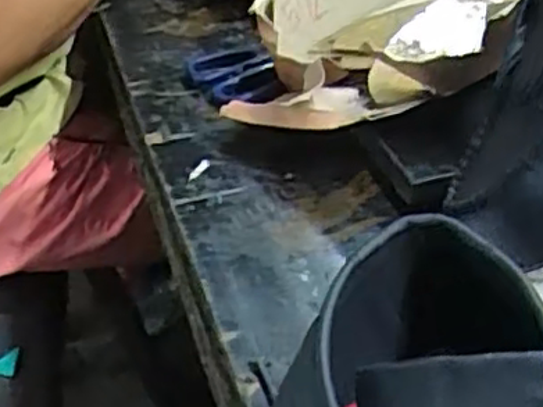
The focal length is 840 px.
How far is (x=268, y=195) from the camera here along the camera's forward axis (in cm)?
56.7

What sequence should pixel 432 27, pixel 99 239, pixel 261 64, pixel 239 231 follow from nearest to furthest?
pixel 239 231, pixel 432 27, pixel 261 64, pixel 99 239

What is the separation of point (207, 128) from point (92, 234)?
255 mm

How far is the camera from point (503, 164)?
1.410 feet

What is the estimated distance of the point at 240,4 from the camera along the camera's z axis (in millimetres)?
776

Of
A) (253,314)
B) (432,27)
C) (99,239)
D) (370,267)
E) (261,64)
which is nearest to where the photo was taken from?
(370,267)

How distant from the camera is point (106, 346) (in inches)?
54.61

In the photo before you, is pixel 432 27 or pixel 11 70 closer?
pixel 432 27

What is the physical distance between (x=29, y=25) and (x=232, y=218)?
0.963ft

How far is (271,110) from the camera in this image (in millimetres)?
584

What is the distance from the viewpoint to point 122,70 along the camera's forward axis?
2.401 feet

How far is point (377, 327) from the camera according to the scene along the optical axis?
39.7 cm

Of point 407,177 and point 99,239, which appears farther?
point 99,239

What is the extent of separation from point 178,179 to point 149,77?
0.542 ft

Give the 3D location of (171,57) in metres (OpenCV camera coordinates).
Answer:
(-0.087, -0.128, 0.743)

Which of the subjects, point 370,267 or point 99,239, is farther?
point 99,239

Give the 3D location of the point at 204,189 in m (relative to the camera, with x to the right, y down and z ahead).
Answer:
(-0.045, -0.010, 0.576)

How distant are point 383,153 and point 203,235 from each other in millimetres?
128

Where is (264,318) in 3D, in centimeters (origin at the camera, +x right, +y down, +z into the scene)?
(-0.4, 6.4, 47.5)

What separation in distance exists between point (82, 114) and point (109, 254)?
14.2cm

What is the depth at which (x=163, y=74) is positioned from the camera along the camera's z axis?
726 millimetres

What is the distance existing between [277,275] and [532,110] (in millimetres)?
177

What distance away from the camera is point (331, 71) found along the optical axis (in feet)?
1.964
